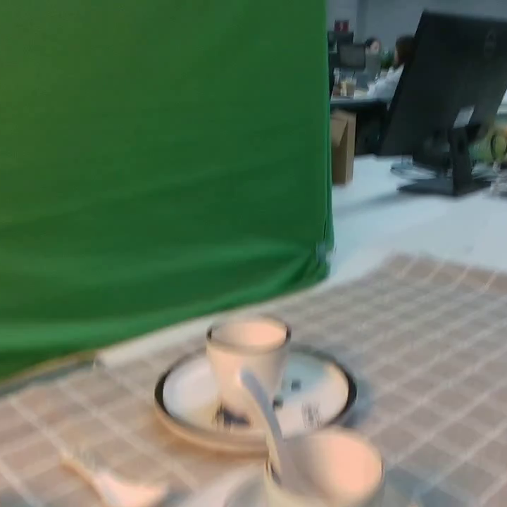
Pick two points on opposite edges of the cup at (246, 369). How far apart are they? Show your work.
Physical size ≈ 6.5 cm
Opposite edges: (212, 369), (284, 369)
Apparent size = 284 − 212 = 72 px
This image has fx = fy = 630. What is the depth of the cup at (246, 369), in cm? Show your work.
Depth = focal length × physical size / apparent size = 630 × 6.5 / 72 = 56.9 cm
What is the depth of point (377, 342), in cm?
76.7
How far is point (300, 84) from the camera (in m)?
0.854
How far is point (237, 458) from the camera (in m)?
0.534
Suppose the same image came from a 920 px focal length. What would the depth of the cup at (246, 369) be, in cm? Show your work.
Depth = focal length × physical size / apparent size = 920 × 6.5 / 72 = 83.1 cm
